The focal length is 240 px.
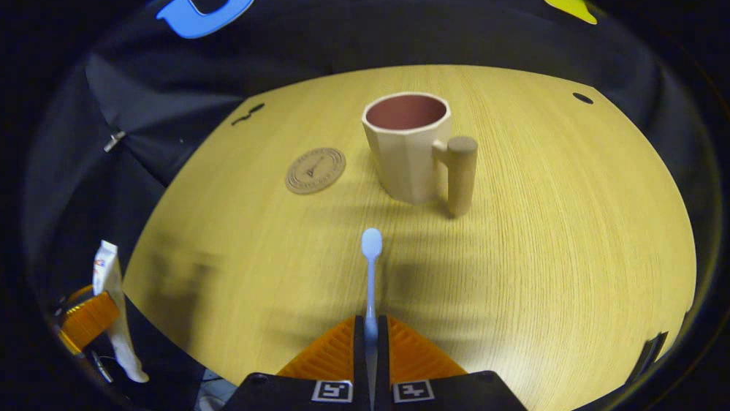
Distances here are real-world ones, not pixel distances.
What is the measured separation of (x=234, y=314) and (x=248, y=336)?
0.117 feet

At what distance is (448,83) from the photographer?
402 millimetres

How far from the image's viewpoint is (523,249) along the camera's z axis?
0.178 metres

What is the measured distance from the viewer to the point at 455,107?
33.7cm

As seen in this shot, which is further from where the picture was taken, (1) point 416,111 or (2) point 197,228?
(2) point 197,228

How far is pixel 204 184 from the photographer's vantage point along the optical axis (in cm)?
39.5

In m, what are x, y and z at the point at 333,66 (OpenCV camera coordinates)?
(-0.086, -0.434, 0.539)

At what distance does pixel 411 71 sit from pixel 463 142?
1.501 feet

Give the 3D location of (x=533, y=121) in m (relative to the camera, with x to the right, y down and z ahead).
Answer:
(0.261, -0.154, 0.280)

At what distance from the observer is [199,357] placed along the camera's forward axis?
6.86 inches

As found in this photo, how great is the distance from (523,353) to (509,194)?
0.588 feet

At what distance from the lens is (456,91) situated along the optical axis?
37.3cm

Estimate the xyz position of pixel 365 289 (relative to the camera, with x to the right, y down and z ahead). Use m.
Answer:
(0.001, 0.084, 0.196)

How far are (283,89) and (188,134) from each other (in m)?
0.460

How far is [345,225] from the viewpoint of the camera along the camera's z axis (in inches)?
9.68

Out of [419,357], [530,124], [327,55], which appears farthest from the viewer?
[327,55]

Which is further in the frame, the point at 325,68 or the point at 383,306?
the point at 325,68

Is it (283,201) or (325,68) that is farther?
(325,68)

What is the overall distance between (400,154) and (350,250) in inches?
4.42

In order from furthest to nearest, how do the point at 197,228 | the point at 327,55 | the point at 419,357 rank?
the point at 327,55
the point at 197,228
the point at 419,357

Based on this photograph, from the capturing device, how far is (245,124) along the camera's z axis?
1.722 ft

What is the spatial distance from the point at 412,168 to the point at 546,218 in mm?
152

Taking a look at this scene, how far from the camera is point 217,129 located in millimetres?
587
